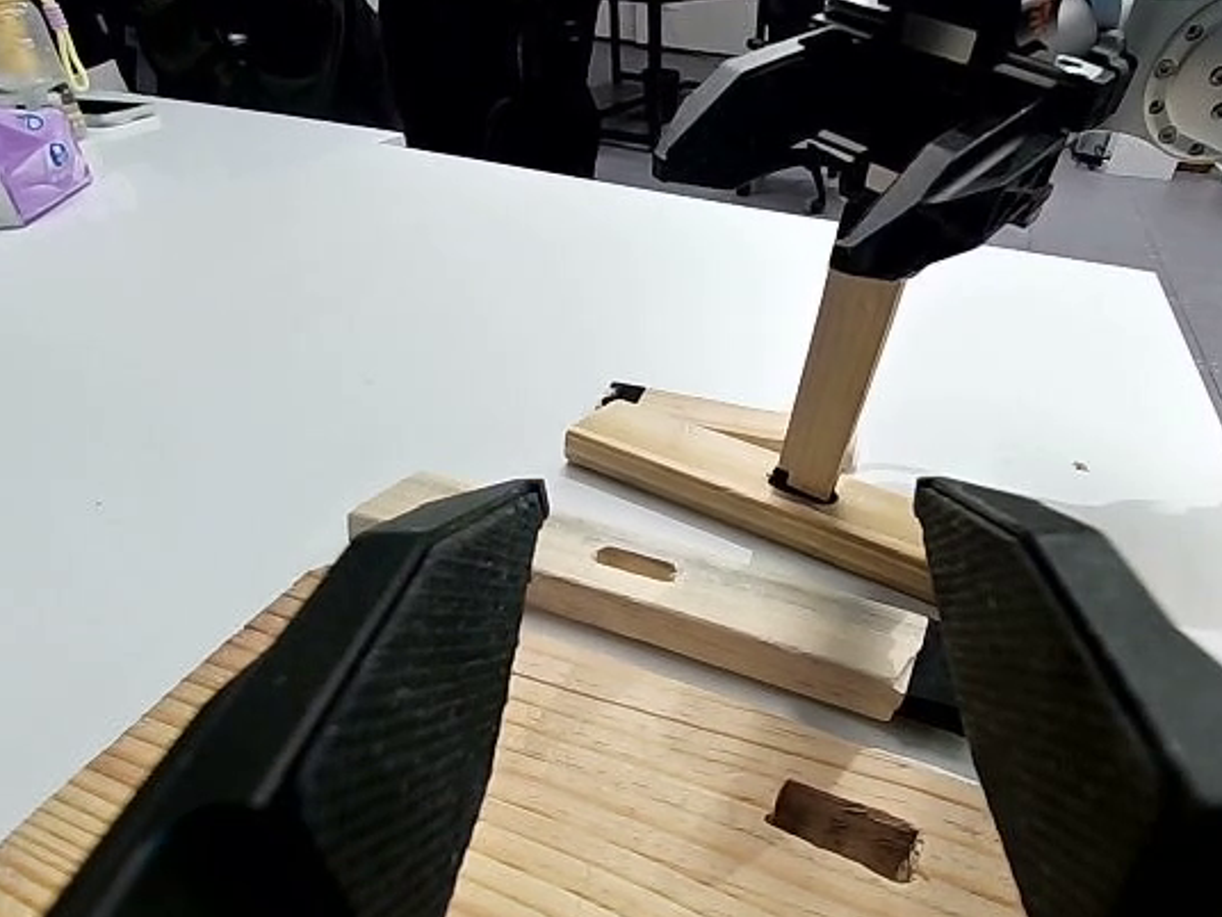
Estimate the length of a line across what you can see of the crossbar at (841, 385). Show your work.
Actual size ≈ 2.6 cm
Edge pixels: (801, 374), (867, 393)
Size in pixels = √((867 − 801)² + (393 − 374)²) = 69 px
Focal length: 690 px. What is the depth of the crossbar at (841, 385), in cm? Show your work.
Depth = focal length × actual size / size in pixels = 690 × 2.6 / 69 = 26.0 cm
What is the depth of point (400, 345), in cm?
40.7
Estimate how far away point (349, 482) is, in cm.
31.0
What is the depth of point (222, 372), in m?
0.369
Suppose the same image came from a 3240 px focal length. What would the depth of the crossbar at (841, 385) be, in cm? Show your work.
Depth = focal length × actual size / size in pixels = 3240 × 2.6 / 69 = 122.1 cm
